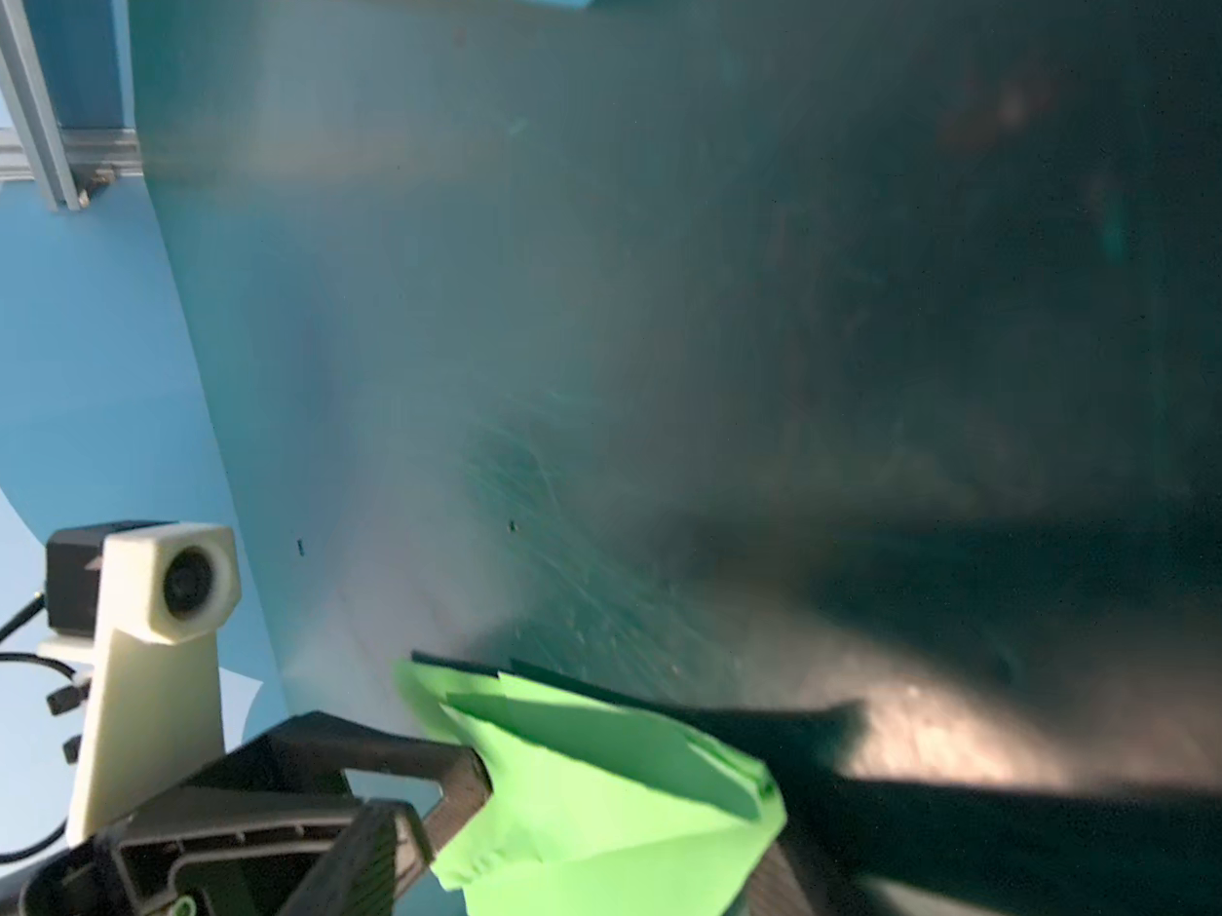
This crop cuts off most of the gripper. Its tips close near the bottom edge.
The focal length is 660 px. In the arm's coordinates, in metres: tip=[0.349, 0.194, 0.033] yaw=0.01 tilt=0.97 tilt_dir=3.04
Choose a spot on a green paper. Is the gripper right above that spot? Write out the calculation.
Green paper: at (602, 859)
Spot straight below the gripper: (672, 771)
Offset right in the picture ~ -0.018 m
Offset up in the picture ~ -0.039 m
Picture right, in the arm's axes = (cos(yaw), sin(yaw)) = (cos(0.01), sin(0.01)) = (1.000, 0.010)
Picture up, in the arm's axes = (-sin(yaw), cos(yaw)) = (-0.010, 1.000)
Move = offset right * picture right + offset up * picture up = -0.018 * (1.000, 0.010) + (-0.039) * (-0.010, 1.000) = (-0.018, -0.039) m
New position = tip + move = (0.349, 0.194) + (-0.018, -0.039) = (0.331, 0.155) m
Distance to move = sqrt((-0.018)**2 + (-0.039)**2) = 0.043 m
Lined up (within 0.02 m)? 0.043 >= 0.02, so no
